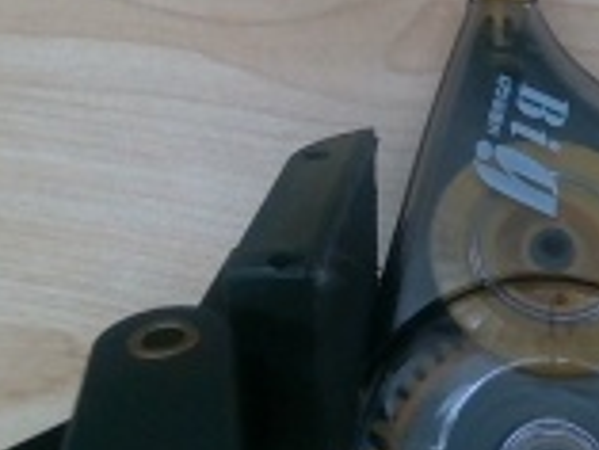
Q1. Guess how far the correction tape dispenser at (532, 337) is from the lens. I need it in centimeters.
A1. 8.1cm

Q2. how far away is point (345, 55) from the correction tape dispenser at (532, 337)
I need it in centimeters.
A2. 6.6cm

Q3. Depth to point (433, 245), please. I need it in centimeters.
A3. 8.8cm

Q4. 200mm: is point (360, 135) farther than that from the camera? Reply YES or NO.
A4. NO

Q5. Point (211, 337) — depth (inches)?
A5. 2.8in

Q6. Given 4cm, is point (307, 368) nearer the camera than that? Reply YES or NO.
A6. NO

